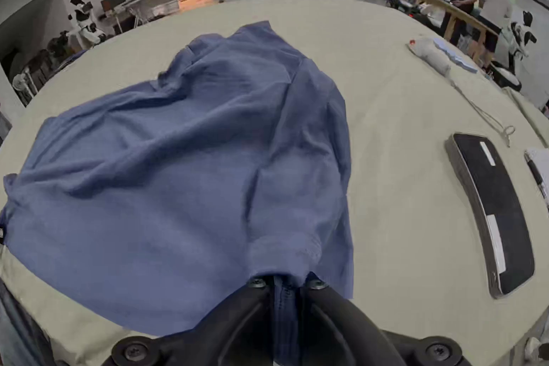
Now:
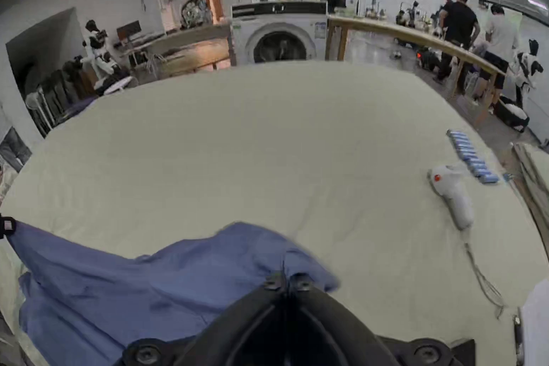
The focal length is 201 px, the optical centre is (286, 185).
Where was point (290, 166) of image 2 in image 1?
[278, 30]
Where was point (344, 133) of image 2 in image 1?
[327, 21]
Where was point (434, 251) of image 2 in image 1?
[419, 77]
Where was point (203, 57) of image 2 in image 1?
[193, 10]
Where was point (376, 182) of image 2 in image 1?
[356, 39]
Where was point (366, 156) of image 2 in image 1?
[346, 29]
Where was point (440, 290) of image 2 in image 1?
[434, 100]
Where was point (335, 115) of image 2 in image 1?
[319, 14]
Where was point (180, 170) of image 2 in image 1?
[179, 44]
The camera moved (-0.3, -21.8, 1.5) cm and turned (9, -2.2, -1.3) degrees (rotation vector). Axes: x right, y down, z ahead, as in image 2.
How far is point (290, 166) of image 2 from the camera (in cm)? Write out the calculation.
Same point in image 1: (278, 30)
Lens distortion: too large to triangulate
Depth by eye ≈ 34.9 cm
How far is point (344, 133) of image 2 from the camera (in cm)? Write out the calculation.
Same point in image 1: (327, 21)
Lens distortion: too large to triangulate
Depth by eye ≈ 40.9 cm
